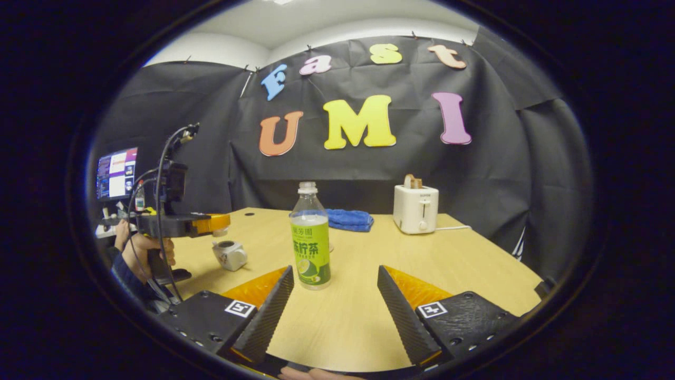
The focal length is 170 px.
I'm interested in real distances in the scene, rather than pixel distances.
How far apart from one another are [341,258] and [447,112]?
77.7 cm

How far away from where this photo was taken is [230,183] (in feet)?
3.644

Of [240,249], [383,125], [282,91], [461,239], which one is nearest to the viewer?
[240,249]

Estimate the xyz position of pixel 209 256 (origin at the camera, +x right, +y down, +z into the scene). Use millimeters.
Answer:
(-355, 194, 328)

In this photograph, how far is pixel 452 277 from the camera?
234 mm

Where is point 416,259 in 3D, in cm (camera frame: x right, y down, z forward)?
(18.0, 17.2, 33.7)

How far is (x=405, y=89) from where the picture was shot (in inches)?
25.06

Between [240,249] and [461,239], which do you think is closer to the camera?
[240,249]

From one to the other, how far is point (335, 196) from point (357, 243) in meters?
0.412

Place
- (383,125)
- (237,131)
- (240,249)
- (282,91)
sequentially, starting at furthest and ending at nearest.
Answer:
(237,131), (282,91), (383,125), (240,249)

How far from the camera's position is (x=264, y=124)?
100.8cm

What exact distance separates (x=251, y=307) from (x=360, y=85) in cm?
100.7

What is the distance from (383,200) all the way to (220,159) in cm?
119.7

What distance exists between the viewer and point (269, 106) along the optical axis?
100.0 cm

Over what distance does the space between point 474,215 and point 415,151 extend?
0.429m

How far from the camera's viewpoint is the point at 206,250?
362 mm

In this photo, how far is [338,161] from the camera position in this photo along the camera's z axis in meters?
0.813

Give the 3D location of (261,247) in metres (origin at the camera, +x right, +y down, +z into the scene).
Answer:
(-0.226, 0.176, 0.431)

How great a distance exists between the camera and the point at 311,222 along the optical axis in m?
0.239

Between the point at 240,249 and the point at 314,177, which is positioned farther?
the point at 314,177

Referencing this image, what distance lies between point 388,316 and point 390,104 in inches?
34.27

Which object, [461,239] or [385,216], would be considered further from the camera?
[385,216]

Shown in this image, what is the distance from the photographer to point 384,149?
71.7cm
